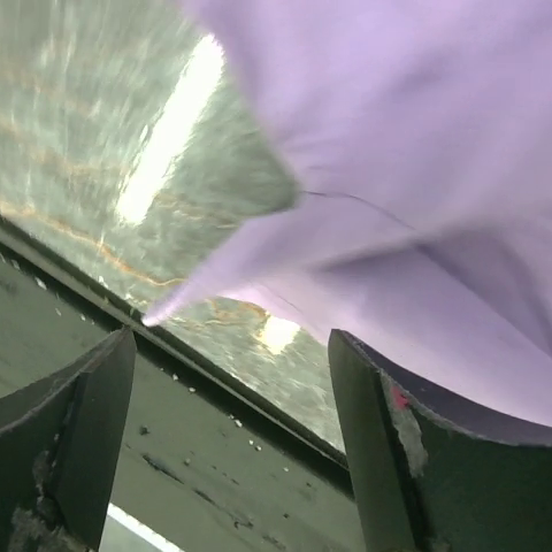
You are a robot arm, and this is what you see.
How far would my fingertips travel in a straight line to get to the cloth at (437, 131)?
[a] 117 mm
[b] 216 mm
a
